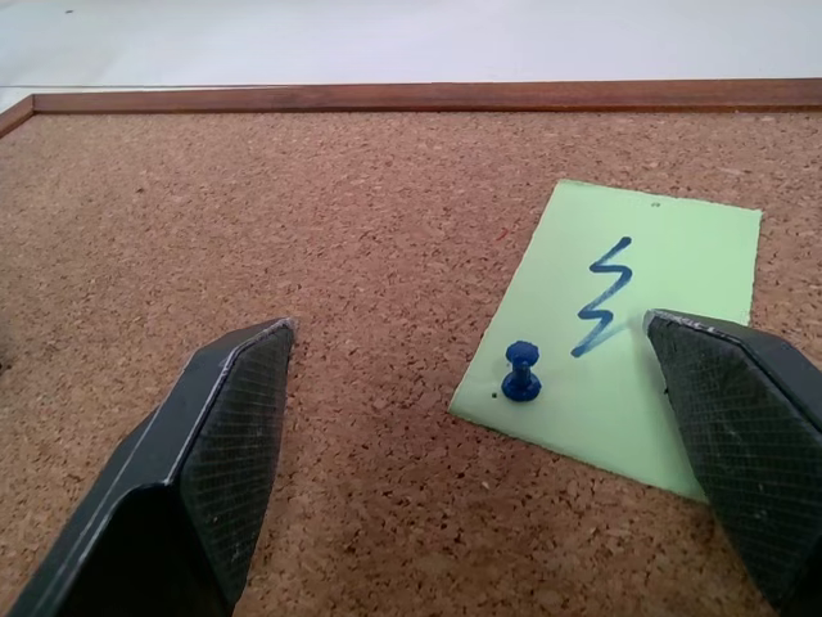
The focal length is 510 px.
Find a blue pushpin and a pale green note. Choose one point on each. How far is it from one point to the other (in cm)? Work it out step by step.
Blue pushpin: pixel (519, 370), depth ≈ 10.1 cm
Pale green note: pixel (617, 348), depth ≈ 10.9 cm
Difference across the image ≈ 2.3 cm
Depth difference = 10.9 - 10.1 = 0.8 cm
Distance = sqrt(difference across the image^2 + depth difference^2) = sqrt(2.3^2 + 0.8^2) = 2.4 cm
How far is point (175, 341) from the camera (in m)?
0.13
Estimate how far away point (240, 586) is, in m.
0.07
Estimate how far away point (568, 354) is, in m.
0.11
